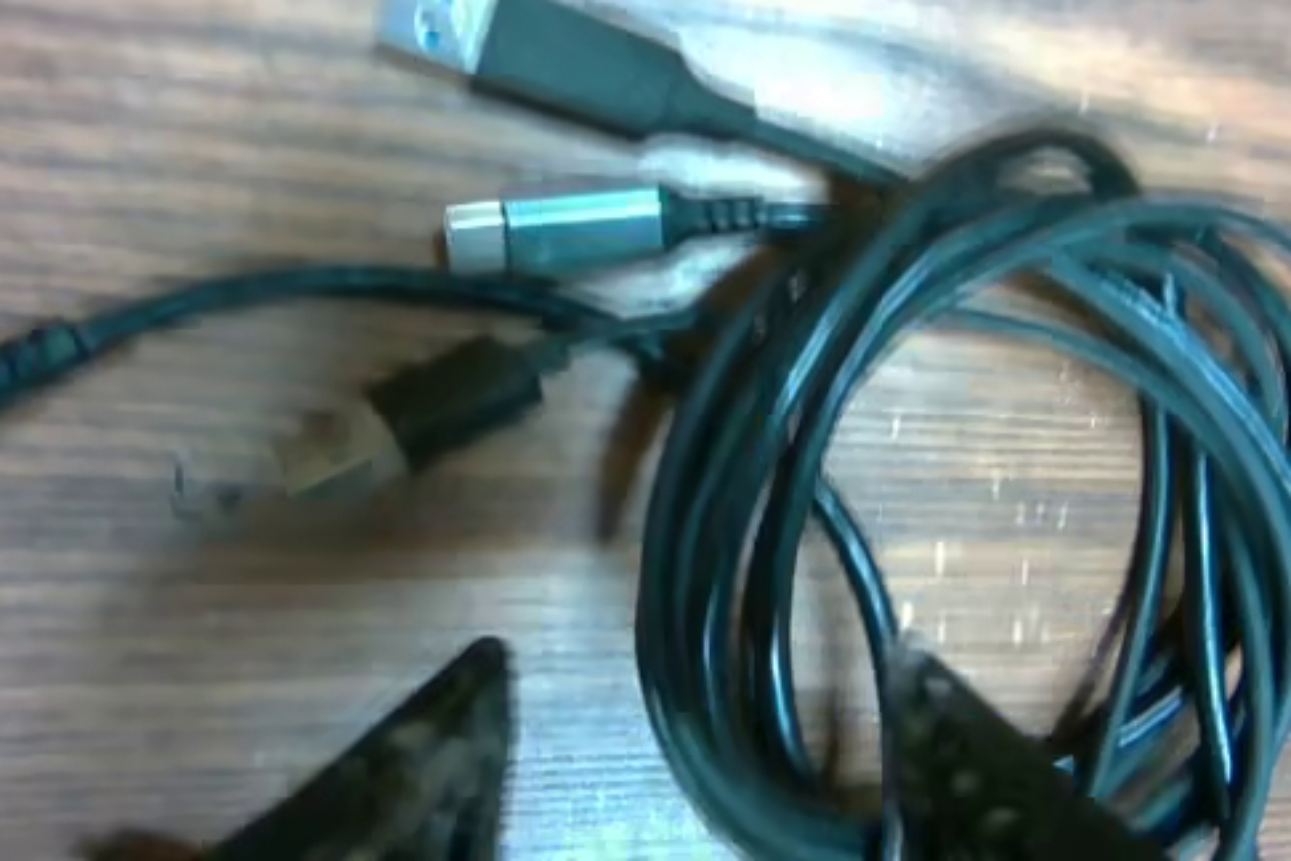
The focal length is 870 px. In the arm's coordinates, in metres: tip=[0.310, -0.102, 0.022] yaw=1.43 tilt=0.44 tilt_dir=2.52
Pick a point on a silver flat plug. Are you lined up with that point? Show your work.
Silver flat plug: pixel (436, 3)
Where the gripper would land: (684, 647)
Error right in the picture ≈ -0.030 m
Error up in the picture ≈ 0.081 m
Picture right, in the arm's axes = (cos(yaw), sin(yaw)) = (cos(1.43), sin(1.43)) = (0.140, 0.990)
Picture up, in the arm's axes = (-sin(yaw), cos(yaw)) = (-0.990, 0.140)
Move = error right * picture right + error up * picture up = -0.030 * (0.140, 0.990) + 0.081 * (-0.990, 0.140) = (-0.084, -0.018) m
Target = tip + move = (0.310, -0.102) + (-0.084, -0.018) = (0.226, -0.120) m
Length of the move = sqrt((-0.084)^2 + (-0.018)^2) = 0.086 m
Lined up (within 0.02 m)? 0.086 >= 0.02, so no
